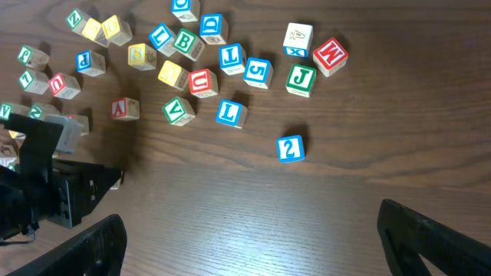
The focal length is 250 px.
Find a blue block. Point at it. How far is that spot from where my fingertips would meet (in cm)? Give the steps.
Where the fingertips would meet: pixel (242, 228), depth: about 9.5 cm
Blue block: pixel (288, 144), depth: about 30.0 cm
Ahead = object depth - fingertip depth = 30.0 - 9.5 = 20.5 cm
Right of the fingertips: about 5.5 cm
Down from the fingertips: about -2.6 cm
Total distance = sqrt(ahead^2 + right^2 + down^2) = sqrt(20.5^2 + 5.5^2 + (-2.6)^2) = 21.4 cm
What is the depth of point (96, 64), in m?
0.402
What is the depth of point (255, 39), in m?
0.352
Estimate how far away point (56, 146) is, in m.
0.288
